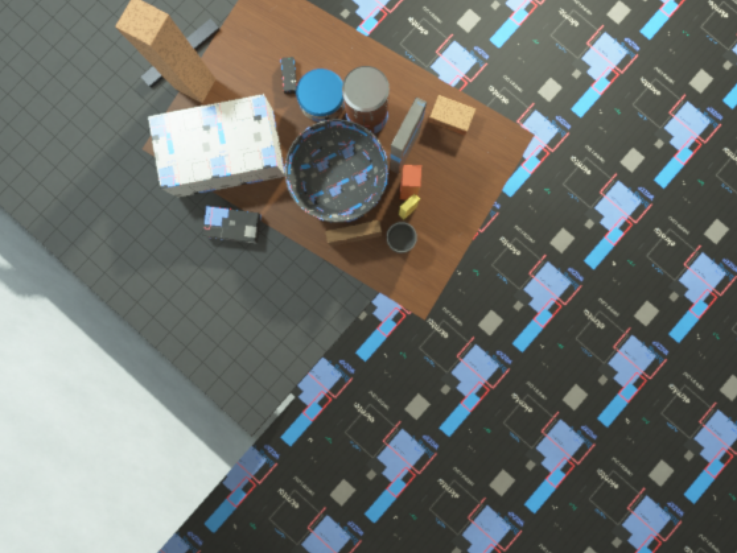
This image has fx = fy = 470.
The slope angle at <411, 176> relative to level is 0 degrees.
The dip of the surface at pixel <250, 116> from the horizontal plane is 0 degrees.
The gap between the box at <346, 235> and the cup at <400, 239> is 9 mm.
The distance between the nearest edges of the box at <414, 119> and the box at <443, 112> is 26 mm.
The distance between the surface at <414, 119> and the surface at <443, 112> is 135 mm.
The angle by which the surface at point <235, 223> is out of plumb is 90 degrees.
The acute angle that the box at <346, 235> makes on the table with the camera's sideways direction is 12 degrees.
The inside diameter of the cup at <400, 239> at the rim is 47 mm.
